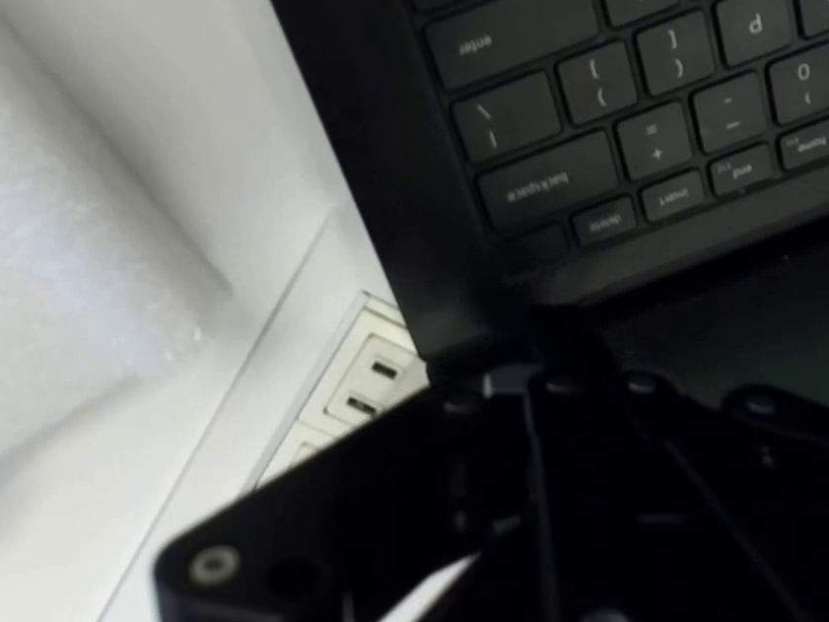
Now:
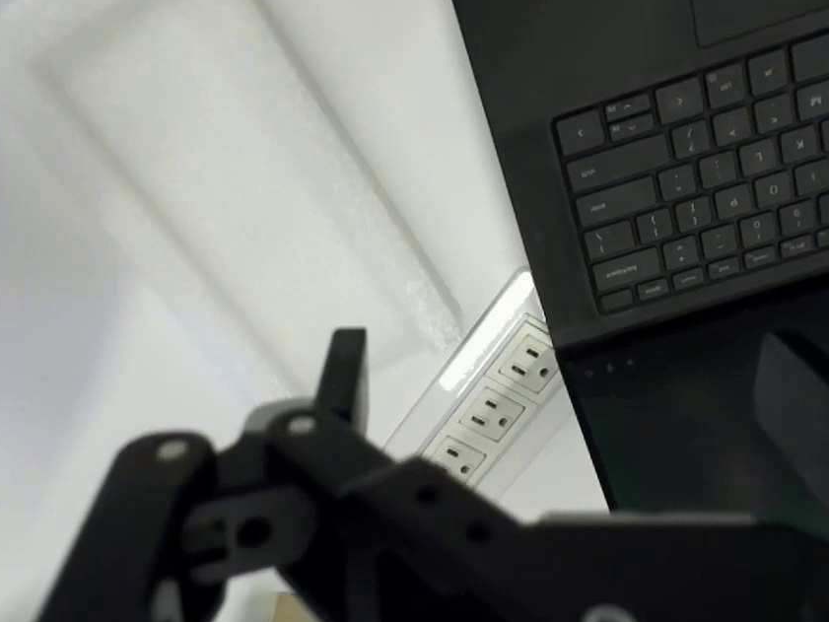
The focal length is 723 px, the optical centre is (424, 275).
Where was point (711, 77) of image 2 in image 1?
out of view
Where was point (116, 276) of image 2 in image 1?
out of view
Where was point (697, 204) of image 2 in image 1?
[681, 31]
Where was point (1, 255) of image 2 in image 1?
out of view
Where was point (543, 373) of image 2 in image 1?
hidden
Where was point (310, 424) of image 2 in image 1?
on the gripper
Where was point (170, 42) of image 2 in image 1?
out of view
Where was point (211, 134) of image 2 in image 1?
out of view
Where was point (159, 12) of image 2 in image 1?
out of view
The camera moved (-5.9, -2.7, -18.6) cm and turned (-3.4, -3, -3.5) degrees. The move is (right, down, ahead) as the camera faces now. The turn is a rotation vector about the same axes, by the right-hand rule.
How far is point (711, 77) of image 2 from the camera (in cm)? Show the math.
Match in image 1: out of view, so can't triangulate
Estimated depth ≈ 32.0 cm
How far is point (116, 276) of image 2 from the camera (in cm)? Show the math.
Match in image 1: out of view, so can't triangulate
Estimated depth ≈ 35.9 cm
